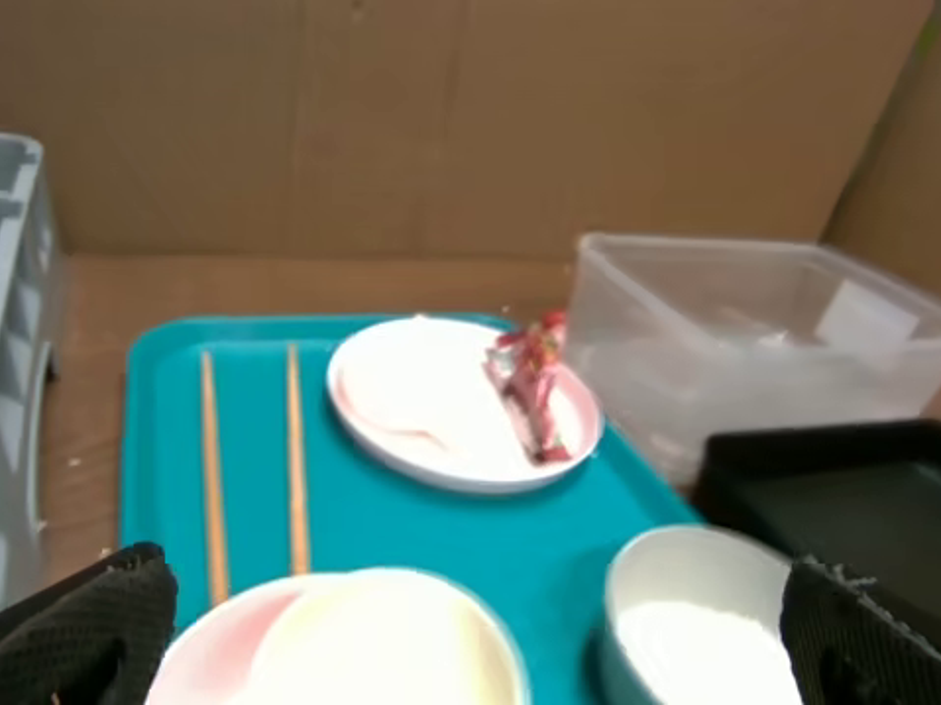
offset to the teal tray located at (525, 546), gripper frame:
right 0.024 m, then down 0.177 m, then forward 0.197 m
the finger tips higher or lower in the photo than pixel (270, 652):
higher
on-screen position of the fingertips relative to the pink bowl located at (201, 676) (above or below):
above
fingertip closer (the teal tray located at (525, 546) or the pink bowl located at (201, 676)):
the pink bowl
